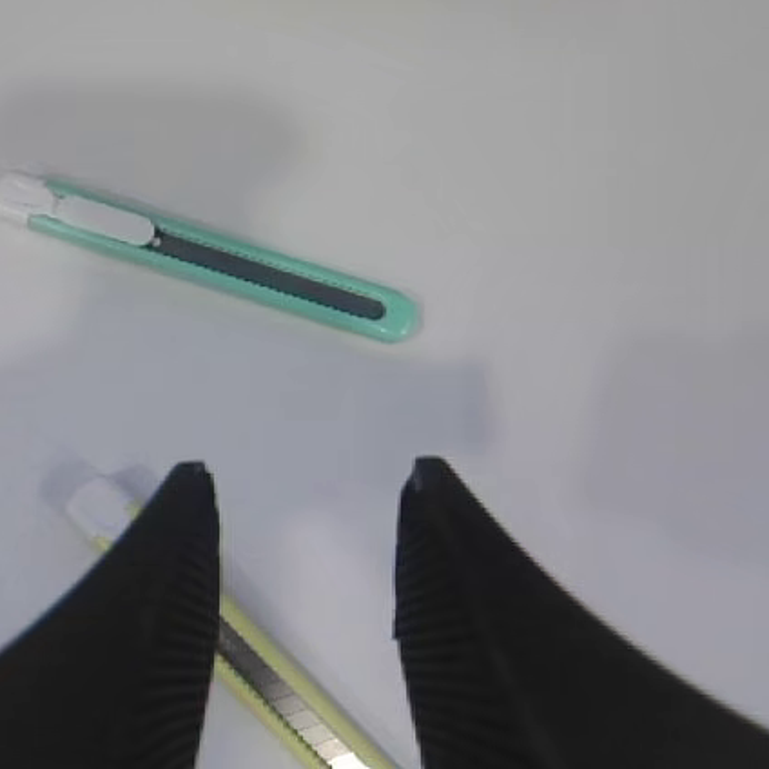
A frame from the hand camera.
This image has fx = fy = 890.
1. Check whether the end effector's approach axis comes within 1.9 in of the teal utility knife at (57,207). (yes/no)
No.
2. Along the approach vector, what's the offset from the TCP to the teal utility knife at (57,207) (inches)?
6 in.
